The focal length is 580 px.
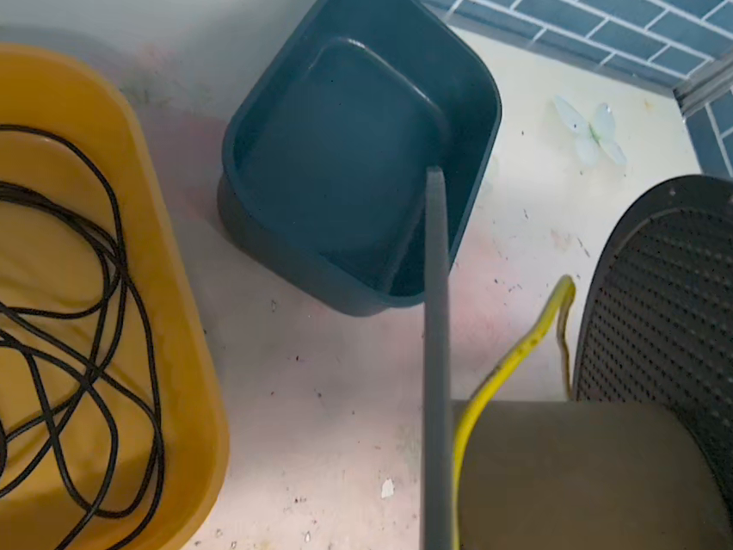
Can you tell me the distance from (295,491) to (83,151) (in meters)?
0.228

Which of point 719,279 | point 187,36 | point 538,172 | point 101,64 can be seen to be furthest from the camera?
point 538,172

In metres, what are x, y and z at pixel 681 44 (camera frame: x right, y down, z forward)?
(0.420, -0.284, 0.713)

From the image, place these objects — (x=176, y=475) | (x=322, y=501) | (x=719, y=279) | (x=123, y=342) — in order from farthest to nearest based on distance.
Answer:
(x=322, y=501) → (x=123, y=342) → (x=176, y=475) → (x=719, y=279)

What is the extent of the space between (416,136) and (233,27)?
0.167m

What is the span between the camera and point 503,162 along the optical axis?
21.58 inches

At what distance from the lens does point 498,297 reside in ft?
1.604

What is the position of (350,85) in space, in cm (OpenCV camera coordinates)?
(-1.2, -14.7, 48.4)

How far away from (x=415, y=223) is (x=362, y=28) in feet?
0.536

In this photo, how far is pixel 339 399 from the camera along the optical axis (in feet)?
1.301

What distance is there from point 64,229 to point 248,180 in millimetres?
114

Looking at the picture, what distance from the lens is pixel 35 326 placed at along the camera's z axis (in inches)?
13.01

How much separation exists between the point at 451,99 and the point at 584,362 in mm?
349

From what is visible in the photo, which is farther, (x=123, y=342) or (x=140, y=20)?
(x=140, y=20)

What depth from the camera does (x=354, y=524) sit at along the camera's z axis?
1.230 feet

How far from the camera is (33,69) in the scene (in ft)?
1.036

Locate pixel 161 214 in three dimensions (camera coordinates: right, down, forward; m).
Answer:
(-0.104, -0.029, 0.313)

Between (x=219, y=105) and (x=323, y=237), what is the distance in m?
0.116

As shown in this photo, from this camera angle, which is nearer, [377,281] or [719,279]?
[719,279]

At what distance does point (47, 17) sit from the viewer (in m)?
0.391

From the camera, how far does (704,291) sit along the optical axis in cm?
12.0

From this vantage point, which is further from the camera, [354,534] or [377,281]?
[377,281]

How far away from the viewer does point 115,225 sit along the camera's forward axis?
36.4 cm
